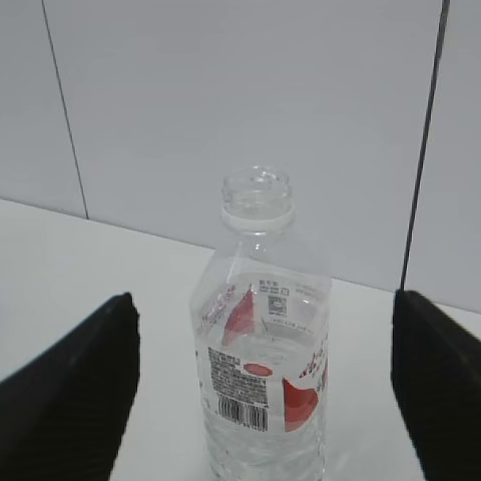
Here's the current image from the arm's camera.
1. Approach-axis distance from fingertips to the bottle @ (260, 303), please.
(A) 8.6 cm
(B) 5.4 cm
(A)
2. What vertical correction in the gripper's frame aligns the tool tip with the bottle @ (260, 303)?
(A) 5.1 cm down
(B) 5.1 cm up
(A)
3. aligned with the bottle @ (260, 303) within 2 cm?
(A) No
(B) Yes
(A)
